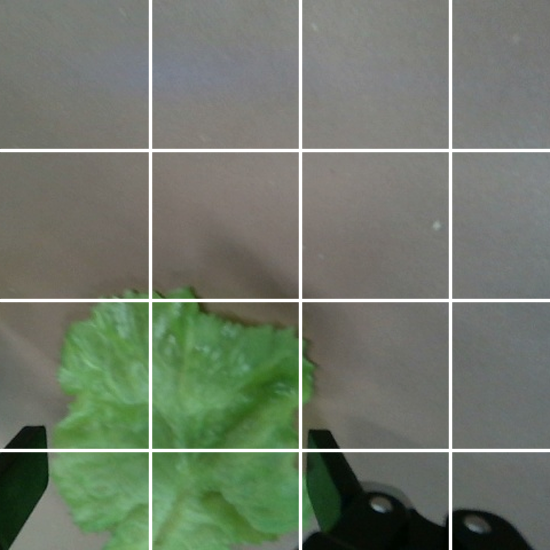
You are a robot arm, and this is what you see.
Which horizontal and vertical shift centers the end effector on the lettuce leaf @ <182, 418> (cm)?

0.0 to the right / 0.2 up

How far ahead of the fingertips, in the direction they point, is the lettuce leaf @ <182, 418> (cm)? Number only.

1.2

